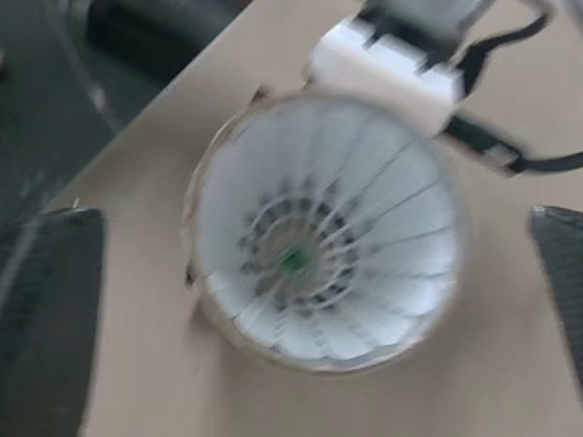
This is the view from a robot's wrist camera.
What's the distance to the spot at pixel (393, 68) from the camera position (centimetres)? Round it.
That's 22 centimetres.

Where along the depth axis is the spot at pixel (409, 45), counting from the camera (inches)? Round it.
9 inches from the camera.

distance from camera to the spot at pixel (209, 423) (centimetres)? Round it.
The depth is 25 centimetres.

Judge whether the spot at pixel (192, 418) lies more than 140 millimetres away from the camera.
Yes.

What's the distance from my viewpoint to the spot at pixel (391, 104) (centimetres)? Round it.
22 centimetres from the camera.

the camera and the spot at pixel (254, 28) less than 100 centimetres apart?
Yes.

